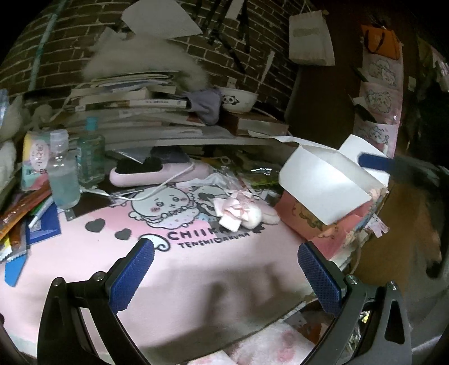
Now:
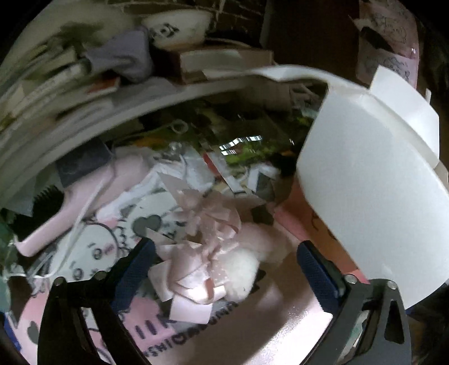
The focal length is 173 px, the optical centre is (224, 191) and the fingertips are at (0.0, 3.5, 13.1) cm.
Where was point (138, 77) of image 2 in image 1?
[209, 122]
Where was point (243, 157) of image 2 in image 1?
[260, 183]
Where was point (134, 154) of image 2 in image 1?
[203, 163]
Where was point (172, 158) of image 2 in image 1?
[222, 173]
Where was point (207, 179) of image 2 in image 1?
[239, 188]
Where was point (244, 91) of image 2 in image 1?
[267, 148]
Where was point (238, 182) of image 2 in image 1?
[256, 193]
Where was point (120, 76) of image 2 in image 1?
[199, 117]
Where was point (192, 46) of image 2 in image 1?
[243, 113]
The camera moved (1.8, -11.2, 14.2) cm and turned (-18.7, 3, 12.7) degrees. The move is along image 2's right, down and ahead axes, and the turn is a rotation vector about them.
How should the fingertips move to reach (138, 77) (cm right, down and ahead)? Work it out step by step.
Same point in image 1: (209, 122)
Lens distortion: too large to triangulate
Estimated depth ~ 18.8 cm
Right of the camera ~ -12.5 cm
Down from the camera ~ -16.5 cm
Offset = (right, down, depth) - fingertips = (-12.5, -16.5, 18.8) - (0.0, 3.5, 13.1) = (-12.5, -20.0, 5.7) cm
Is that point where the fingertips would close? no
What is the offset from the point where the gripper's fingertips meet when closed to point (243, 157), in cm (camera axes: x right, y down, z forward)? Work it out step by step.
Same point in image 1: (260, 183)
Lens distortion: small
With the camera's turn undone = (260, 183) rotated by (18.7, -3, -12.7) degrees = (244, 117)
Disparity in y = 117 - 157 = -40 px
Pixels from centre = 117 - 191 = -74 px
Depth = (focal length * move down - pixels from centre * move ahead) / disparity = (173 * (-11.2) - (-74) * 14.2) / (-40) = (-1937.6 - (-1050.8)) / (-40) = -886.8 / (-40) = 22.2 cm
Right of the camera ~ 2.5 cm
Down from the camera ~ -4.5 cm
Offset = (right, down, depth) - fingertips = (2.5, -4.5, 22.2) - (0.0, 3.5, 13.1) = (2.5, -8.0, 9.1) cm
Is that point where the fingertips would close? no
